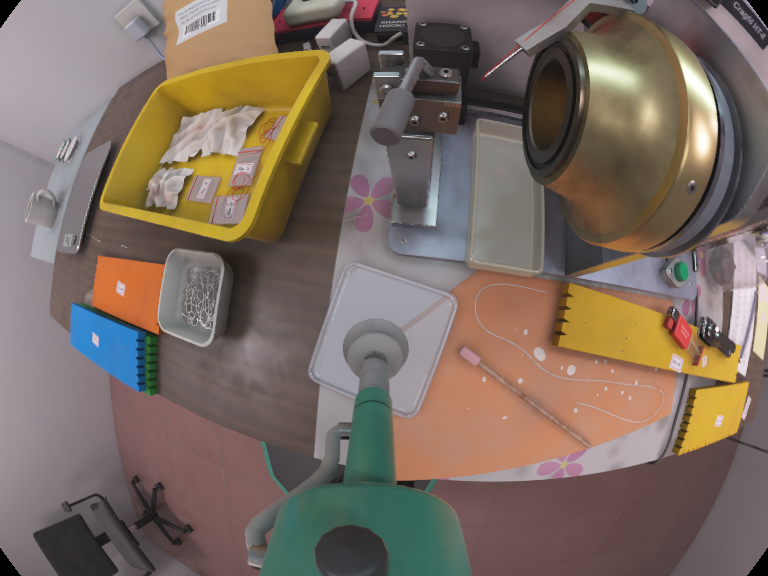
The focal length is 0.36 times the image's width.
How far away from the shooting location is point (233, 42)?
20.4cm

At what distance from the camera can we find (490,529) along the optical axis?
81.8 cm

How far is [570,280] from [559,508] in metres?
1.303

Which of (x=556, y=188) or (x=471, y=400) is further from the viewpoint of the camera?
(x=471, y=400)

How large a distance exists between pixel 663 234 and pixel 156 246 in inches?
16.39

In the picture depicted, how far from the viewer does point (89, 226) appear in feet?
0.944

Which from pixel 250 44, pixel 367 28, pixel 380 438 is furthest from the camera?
pixel 367 28

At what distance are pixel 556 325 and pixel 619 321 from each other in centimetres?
6.2

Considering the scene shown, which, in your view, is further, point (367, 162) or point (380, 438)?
point (367, 162)

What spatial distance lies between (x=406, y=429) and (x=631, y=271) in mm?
243

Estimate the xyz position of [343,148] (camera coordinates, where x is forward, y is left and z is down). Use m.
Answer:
(0.233, 0.037, -0.128)

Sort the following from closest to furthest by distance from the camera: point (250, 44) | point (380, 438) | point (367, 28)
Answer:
point (380, 438)
point (250, 44)
point (367, 28)

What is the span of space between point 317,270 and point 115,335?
0.281 m

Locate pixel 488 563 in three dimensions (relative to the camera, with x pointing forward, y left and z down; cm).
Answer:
(78.7, -49.2, 129.7)

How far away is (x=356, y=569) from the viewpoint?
25 millimetres

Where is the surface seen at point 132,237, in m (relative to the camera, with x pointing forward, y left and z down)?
(0.262, 0.336, -0.067)

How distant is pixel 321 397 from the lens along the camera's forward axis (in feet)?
0.697

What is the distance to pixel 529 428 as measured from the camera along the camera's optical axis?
0.189 m

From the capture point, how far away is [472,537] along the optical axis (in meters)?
0.822

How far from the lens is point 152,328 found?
0.228 meters

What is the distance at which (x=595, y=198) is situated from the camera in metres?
0.082

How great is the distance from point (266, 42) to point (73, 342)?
52.0 centimetres
